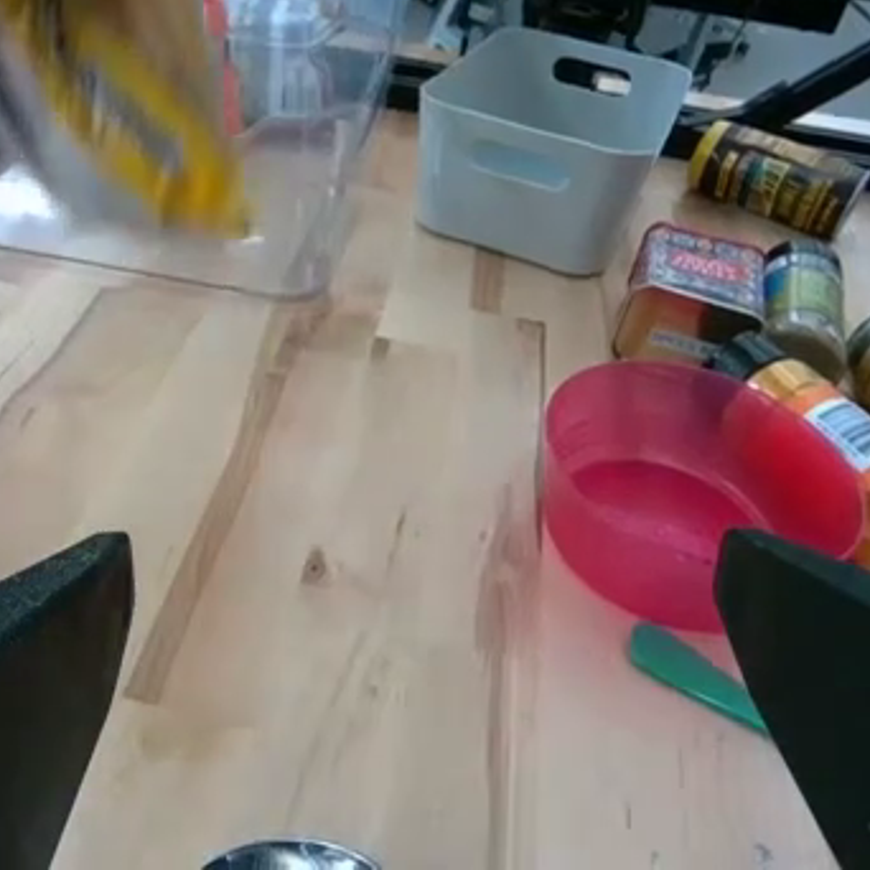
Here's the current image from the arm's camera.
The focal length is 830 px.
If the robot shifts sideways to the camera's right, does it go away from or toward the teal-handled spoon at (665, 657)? Toward.
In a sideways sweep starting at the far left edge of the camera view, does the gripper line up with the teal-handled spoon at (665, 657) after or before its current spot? After.
